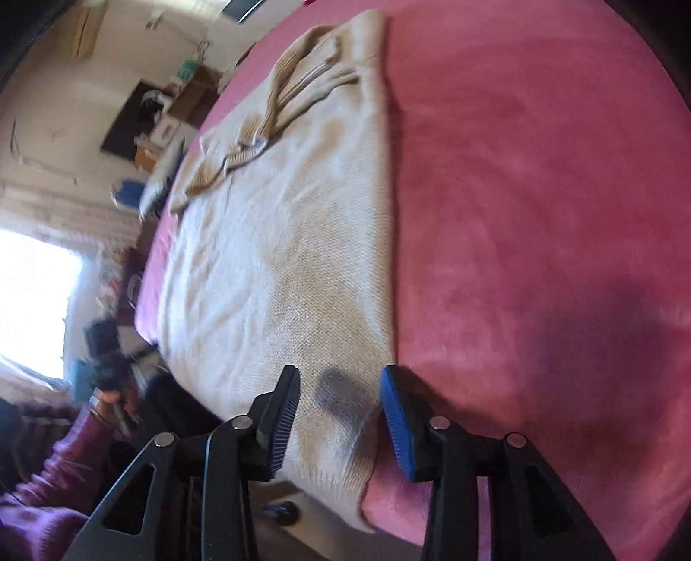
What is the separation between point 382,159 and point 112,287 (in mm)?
2089

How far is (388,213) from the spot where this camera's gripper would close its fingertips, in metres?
0.084

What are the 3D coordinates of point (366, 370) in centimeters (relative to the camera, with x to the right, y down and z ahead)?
(1.4, 3.5, 12.5)

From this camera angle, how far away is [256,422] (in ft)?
0.262

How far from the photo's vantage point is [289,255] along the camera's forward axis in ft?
0.585

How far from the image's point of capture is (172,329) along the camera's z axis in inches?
13.20

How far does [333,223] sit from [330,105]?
0.400 feet

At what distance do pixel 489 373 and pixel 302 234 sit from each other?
5.47 inches

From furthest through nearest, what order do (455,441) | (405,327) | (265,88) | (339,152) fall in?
(265,88), (339,152), (405,327), (455,441)

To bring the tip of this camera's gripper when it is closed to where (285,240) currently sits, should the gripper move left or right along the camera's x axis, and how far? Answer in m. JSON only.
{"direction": "left", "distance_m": 0.039}

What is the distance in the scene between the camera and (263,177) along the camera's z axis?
234 millimetres

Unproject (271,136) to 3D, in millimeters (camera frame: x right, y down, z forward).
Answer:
(-72, -177, 244)

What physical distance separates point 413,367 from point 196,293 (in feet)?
0.881

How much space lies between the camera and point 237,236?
0.238 metres

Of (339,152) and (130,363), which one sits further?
(130,363)

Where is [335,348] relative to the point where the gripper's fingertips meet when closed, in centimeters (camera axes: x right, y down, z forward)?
(-0.2, -1.0, 0.9)

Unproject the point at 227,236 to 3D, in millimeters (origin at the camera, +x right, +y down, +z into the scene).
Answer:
(-114, -64, 253)

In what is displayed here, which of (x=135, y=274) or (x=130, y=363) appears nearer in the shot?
(x=130, y=363)

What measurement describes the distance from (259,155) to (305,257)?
0.175 m

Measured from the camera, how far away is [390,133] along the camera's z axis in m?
0.142

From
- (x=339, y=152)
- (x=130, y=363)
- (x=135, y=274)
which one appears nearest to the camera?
(x=339, y=152)

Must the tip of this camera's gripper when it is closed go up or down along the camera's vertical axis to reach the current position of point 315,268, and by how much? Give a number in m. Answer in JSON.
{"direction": "up", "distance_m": 0.054}

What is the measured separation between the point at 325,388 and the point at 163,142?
7.541ft

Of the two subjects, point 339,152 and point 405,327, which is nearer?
point 405,327

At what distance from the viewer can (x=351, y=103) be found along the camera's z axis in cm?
16.7

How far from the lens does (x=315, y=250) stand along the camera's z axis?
6.38 inches

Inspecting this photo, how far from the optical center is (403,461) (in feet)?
0.234
